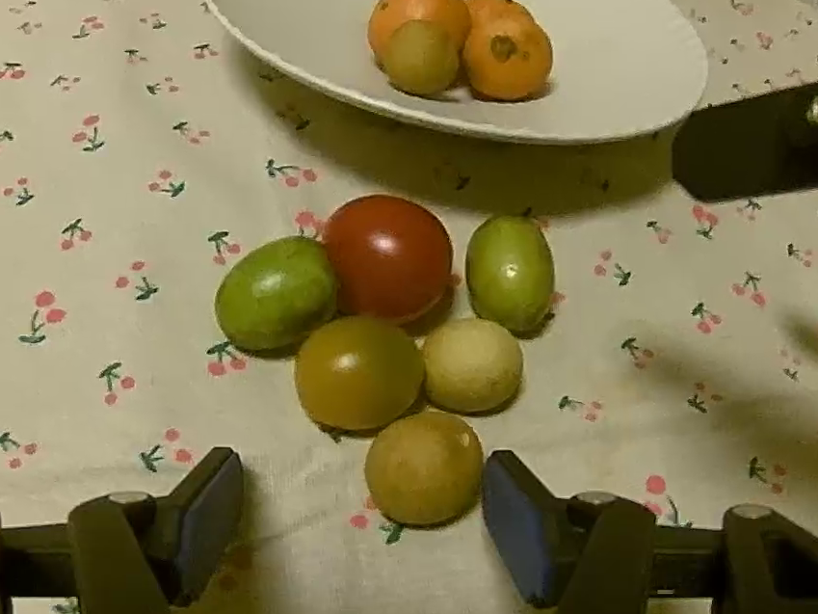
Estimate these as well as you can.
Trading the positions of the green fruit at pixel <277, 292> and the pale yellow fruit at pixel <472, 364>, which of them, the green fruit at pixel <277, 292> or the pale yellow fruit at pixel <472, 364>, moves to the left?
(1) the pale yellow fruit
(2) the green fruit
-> (1) the pale yellow fruit
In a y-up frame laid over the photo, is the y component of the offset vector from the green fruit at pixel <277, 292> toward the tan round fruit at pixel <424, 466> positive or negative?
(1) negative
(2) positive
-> (1) negative
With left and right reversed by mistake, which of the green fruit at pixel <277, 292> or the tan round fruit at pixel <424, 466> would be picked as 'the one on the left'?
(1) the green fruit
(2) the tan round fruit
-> (2) the tan round fruit
